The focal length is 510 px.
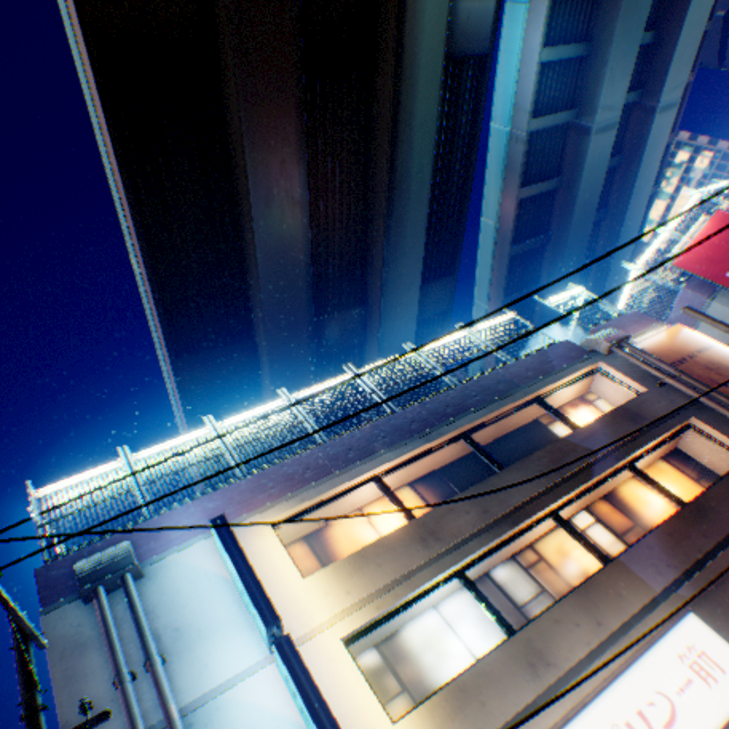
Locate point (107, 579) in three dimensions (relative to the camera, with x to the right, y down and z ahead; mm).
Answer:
(-4756, 3994, 9130)

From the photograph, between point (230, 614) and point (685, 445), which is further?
point (685, 445)

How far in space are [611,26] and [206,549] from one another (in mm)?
29204

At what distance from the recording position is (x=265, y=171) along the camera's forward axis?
67.1ft

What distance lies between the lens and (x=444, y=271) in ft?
105

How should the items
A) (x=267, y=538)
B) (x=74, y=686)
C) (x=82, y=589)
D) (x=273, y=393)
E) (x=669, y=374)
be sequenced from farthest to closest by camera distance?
(x=273, y=393)
(x=669, y=374)
(x=267, y=538)
(x=82, y=589)
(x=74, y=686)

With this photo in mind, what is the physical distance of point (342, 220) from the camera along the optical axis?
83.8 ft

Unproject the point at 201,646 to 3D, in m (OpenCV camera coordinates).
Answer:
(-2.86, 4.97, 8.60)

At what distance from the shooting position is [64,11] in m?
17.6

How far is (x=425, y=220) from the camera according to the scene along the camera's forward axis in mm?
26400

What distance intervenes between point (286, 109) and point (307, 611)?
1767 centimetres

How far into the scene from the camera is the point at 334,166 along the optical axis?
937 inches

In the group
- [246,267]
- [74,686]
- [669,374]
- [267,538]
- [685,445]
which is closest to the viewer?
[74,686]

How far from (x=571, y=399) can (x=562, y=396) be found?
0.46 meters

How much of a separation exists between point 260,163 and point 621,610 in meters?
18.6

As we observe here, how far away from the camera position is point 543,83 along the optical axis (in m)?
26.8

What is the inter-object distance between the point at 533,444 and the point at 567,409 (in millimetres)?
2062

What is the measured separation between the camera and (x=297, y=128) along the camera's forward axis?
20328 millimetres

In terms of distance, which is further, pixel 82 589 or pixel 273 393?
pixel 273 393

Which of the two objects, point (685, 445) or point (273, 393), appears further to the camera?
point (273, 393)

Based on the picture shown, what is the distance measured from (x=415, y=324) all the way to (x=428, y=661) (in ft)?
72.6

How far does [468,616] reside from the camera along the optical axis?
1024cm

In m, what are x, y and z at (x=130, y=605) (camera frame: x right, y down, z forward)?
(-4.22, 4.34, 8.84)
